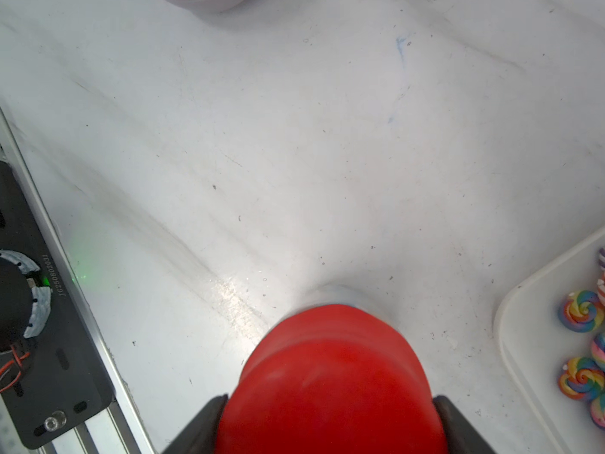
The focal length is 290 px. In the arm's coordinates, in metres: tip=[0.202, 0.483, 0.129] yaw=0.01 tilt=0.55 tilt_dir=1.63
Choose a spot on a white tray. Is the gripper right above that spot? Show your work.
White tray: at (539, 345)
Where the gripper would land: (330, 411)
Gap right in the image ≈ 0.138 m
Gap up in the image ≈ -0.001 m
Image right, in the arm's axes = (cos(yaw), sin(yaw)) = (cos(0.01), sin(0.01)) = (1.000, 0.010)
Image up, in the arm's axes = (-sin(yaw), cos(yaw)) = (-0.010, 1.000)
Move = gap right × image right + gap up × image up = 0.138 × (1.000, 0.010) + (-0.001) × (-0.010, 1.000) = (0.138, 0.000) m
Target = tip + move = (0.202, 0.483) + (0.138, 0.000) = (0.340, 0.483) m
Length of the move = √(0.138² + 0.000²) = 0.138 m
Lined up (within 0.02 m)? 0.138 ≥ 0.02, so no
